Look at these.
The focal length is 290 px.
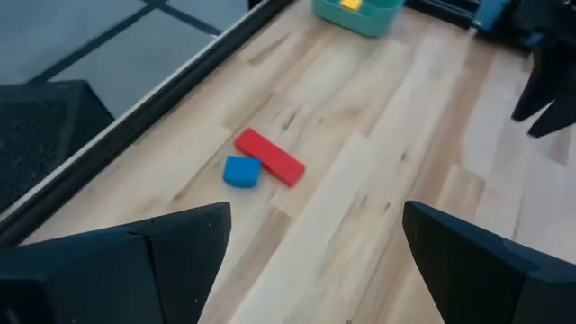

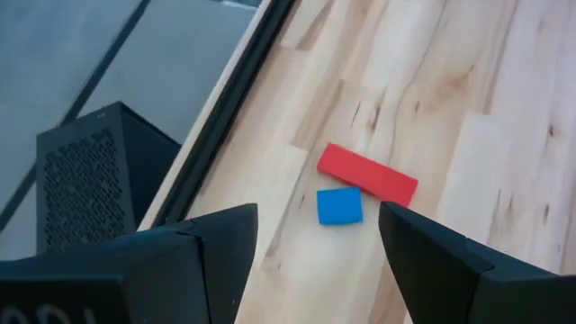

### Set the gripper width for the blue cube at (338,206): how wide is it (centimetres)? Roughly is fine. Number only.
4

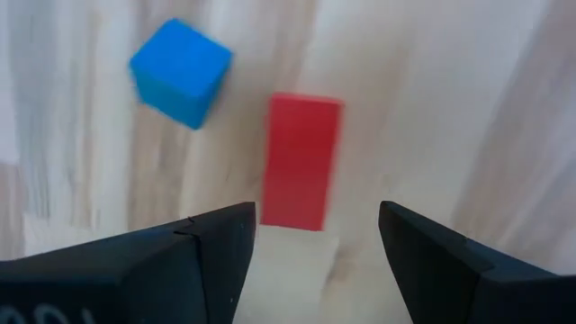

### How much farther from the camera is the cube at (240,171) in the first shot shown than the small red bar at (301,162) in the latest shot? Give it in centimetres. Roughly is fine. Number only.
21

